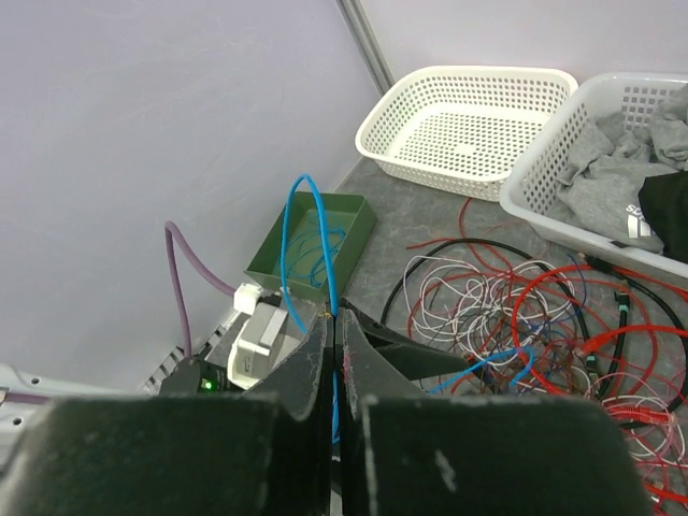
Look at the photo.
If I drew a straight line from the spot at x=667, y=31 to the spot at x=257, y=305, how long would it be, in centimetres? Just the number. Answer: 60.5
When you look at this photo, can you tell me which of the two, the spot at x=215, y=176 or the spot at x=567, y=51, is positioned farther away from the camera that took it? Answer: spot at x=215, y=176
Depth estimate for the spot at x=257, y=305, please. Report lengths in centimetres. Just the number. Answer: 30.3
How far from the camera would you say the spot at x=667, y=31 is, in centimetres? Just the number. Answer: 52.1
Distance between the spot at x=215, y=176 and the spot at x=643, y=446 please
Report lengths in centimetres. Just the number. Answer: 72.8
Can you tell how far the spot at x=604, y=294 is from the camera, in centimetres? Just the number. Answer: 52.6
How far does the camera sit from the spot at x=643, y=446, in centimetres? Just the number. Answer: 42.3
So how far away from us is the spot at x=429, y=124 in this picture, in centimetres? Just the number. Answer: 85.2
